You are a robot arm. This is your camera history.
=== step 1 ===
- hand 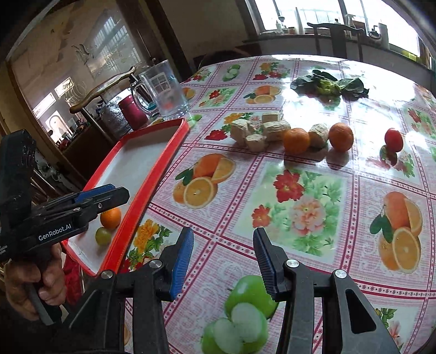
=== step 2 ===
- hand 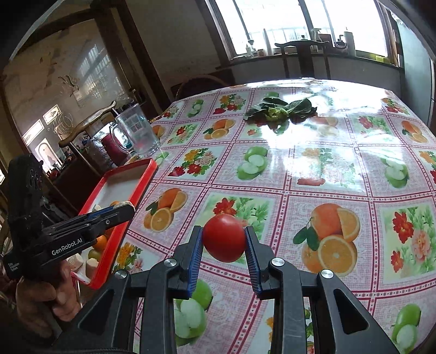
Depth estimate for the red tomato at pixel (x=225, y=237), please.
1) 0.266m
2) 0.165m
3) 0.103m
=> 3)
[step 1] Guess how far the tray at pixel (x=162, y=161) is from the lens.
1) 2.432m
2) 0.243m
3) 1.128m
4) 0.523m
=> 2)
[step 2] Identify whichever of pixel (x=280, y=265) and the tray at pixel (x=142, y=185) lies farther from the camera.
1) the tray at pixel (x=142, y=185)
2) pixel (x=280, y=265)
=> 1)
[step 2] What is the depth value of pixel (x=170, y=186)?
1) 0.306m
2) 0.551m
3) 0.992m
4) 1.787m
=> 1)
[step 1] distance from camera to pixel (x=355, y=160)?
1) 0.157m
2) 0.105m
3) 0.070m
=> 1)
